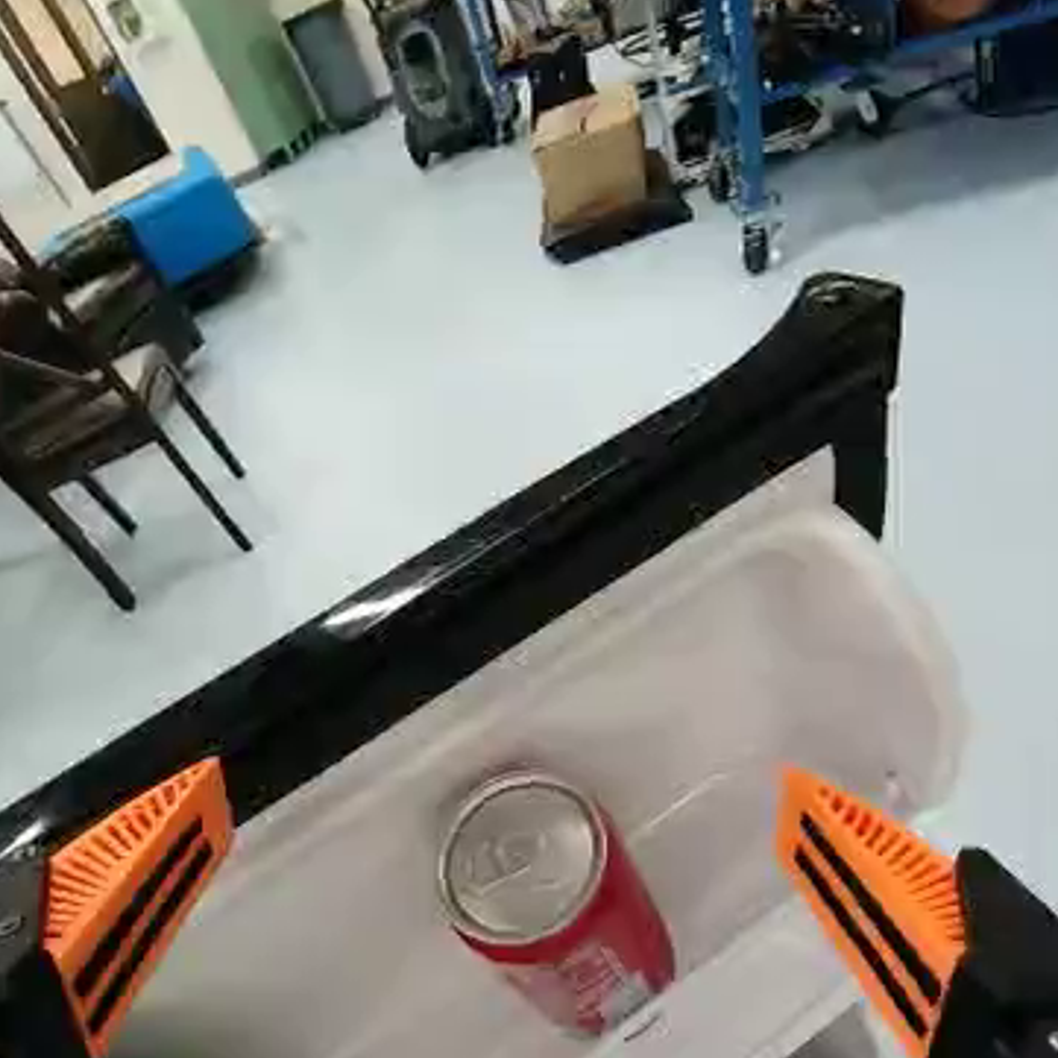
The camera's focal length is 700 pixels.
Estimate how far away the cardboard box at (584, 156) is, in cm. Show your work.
Physical span ≈ 37.9 cm
Endpoints: (539, 166), (642, 145)
Span in pixels = √((642 − 539)² + (166 − 145)²) = 105 px
Depth = focal length × physical span ÷ span in pixels = 700 × 37.9 ÷ 105 = 252.7 cm
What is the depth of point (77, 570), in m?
2.10
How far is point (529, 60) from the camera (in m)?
3.88
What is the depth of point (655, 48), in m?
3.00
